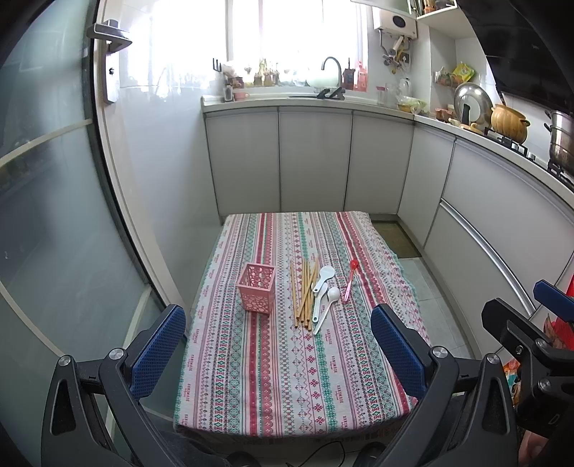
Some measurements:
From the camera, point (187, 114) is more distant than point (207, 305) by 25.8 centimetres.
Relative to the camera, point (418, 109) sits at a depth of 105.6 centimetres.
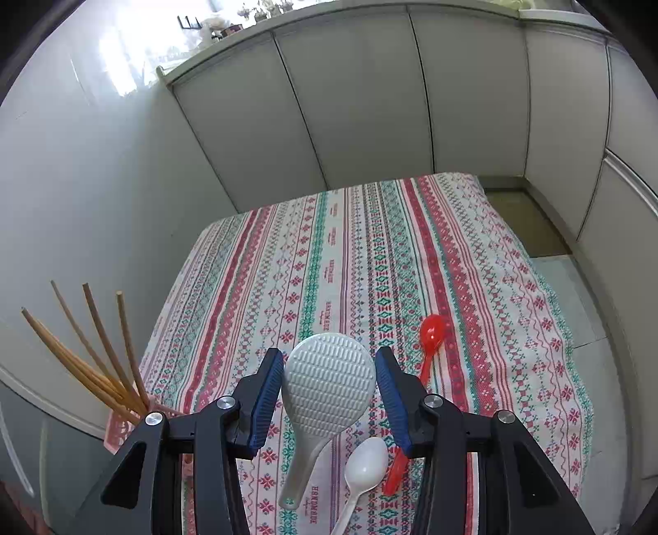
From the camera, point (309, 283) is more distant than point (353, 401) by 23.5 centimetres.
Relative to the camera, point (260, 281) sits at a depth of 37.2 centimetres.
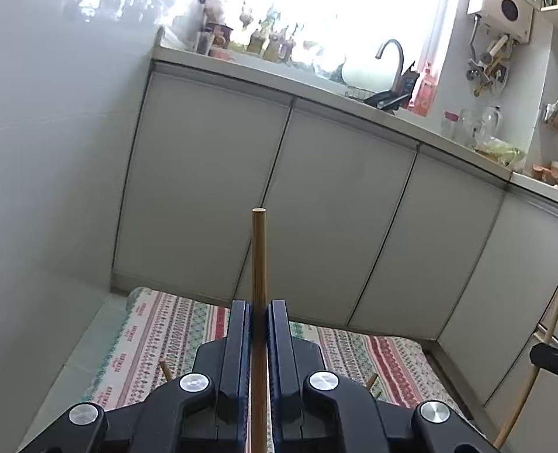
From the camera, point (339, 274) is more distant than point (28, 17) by 83.8 centimetres.
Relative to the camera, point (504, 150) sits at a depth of 123.6 centimetres.
